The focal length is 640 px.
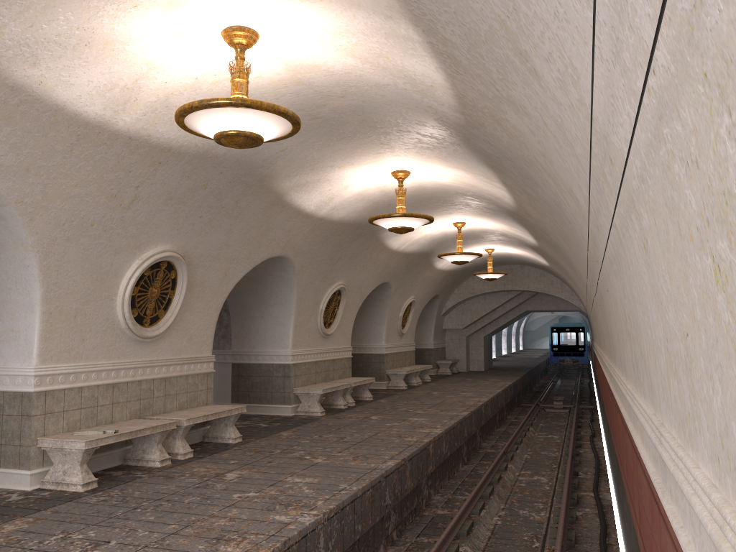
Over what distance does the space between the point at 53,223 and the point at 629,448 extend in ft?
18.1

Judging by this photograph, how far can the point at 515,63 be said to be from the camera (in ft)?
10.0

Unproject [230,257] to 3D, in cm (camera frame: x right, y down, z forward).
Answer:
(-203, -27, 939)

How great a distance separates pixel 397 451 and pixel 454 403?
19.0ft

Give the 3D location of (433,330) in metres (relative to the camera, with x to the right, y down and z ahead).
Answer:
(2.40, 2.00, 23.50)

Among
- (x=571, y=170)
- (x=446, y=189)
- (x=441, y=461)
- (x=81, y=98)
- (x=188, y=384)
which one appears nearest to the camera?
(x=571, y=170)

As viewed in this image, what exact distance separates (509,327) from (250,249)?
3994 cm

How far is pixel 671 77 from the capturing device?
3.28 ft

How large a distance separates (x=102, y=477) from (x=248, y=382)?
549 cm

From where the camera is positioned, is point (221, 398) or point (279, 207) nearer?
point (279, 207)

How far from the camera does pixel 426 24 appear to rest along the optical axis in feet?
12.9

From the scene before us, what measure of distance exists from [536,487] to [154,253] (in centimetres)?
758

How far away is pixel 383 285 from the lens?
55.5 feet

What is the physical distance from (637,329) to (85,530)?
4.49m

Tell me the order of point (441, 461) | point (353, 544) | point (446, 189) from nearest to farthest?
point (353, 544) → point (441, 461) → point (446, 189)

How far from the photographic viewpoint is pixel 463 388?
1772cm

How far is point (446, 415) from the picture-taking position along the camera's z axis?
1203 cm

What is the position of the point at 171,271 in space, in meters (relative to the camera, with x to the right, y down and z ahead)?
(-2.56, -0.06, 8.29)

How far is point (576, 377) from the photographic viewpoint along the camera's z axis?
123 ft

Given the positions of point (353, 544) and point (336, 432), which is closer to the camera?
point (353, 544)

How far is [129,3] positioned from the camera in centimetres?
465

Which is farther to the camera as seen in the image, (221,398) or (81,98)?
(221,398)

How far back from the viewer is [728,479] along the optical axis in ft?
3.91
